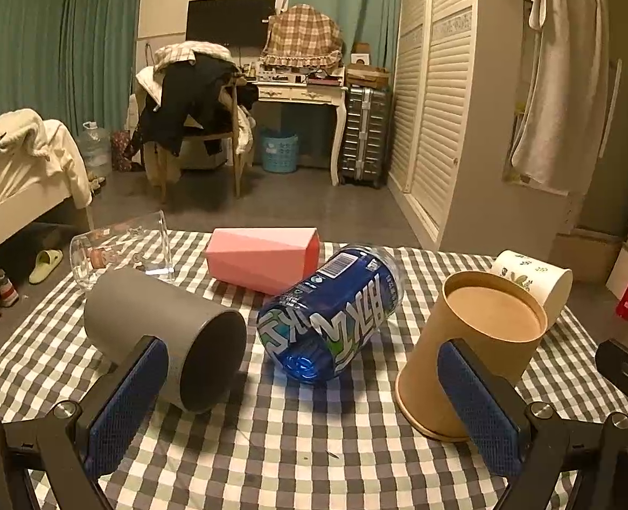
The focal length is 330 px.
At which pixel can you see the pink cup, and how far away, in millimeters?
(263,257), 286 millimeters

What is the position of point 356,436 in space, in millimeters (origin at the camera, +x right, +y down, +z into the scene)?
(28, 116, 189)

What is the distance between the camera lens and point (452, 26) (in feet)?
4.10

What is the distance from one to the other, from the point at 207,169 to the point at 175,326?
249.3 centimetres

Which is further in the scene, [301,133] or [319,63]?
[301,133]

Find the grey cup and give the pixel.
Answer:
(169, 341)

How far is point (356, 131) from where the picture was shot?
7.238 ft

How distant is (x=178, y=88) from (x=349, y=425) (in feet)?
5.25

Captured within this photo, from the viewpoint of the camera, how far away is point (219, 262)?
0.30 meters

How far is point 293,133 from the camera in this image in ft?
8.25

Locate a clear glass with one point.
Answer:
(120, 249)

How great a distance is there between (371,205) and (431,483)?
6.568ft

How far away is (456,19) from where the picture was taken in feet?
3.92

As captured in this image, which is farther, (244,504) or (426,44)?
(426,44)

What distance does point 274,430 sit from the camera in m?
0.19

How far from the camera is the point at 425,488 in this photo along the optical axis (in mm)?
154

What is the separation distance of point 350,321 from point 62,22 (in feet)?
13.02

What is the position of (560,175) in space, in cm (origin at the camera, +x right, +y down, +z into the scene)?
(106.4, -33.1, 110.7)

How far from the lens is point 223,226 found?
167.8cm

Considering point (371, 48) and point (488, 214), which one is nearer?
point (488, 214)

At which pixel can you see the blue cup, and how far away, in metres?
(330, 314), 0.200 metres
